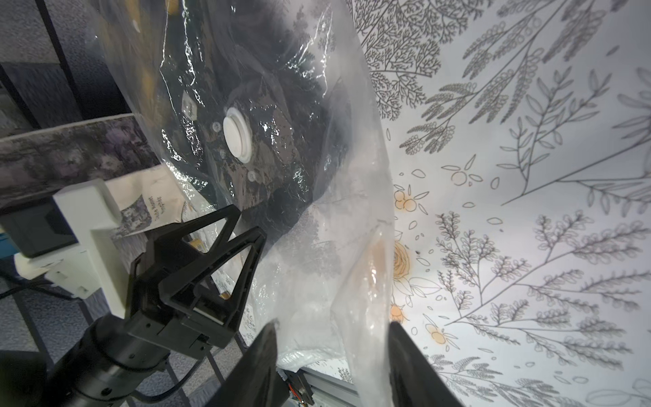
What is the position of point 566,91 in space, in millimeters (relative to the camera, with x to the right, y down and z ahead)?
(99, -44, 95)

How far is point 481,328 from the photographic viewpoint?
15.7 cm

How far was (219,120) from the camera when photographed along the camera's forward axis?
25.3 centimetres

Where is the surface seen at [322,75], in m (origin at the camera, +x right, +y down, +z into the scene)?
(-0.004, -0.089, 0.167)

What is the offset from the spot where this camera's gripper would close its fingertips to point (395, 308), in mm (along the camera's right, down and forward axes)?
(60, 37, 112)

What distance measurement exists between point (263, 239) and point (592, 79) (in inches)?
8.26

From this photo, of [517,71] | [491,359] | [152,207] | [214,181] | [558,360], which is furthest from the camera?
[152,207]

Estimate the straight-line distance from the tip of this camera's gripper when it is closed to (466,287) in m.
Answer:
0.11

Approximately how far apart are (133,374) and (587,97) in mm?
329

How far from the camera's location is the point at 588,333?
11.8cm

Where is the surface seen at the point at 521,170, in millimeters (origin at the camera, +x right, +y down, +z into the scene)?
(97, -16, 114)

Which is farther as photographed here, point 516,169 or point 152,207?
point 152,207

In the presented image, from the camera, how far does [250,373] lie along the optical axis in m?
0.07

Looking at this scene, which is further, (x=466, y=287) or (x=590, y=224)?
(x=466, y=287)

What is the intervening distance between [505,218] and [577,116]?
52 millimetres

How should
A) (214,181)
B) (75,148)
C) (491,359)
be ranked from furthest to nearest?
(75,148) > (214,181) > (491,359)

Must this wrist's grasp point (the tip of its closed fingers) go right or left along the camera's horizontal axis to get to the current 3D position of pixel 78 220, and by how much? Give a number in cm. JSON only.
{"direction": "left", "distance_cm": 16.9}

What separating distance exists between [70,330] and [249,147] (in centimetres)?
72.2

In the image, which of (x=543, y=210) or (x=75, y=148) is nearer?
(x=543, y=210)

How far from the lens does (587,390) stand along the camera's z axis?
0.416 ft

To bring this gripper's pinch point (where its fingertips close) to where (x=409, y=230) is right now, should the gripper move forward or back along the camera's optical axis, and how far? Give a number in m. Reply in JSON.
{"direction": "forward", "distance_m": 0.074}

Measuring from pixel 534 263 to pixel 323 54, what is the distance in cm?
17.8

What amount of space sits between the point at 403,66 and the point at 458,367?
0.693ft

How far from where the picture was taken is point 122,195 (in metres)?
0.45

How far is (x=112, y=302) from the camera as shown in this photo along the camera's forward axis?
0.568 ft

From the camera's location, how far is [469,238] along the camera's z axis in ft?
0.47

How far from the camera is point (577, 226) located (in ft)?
0.35
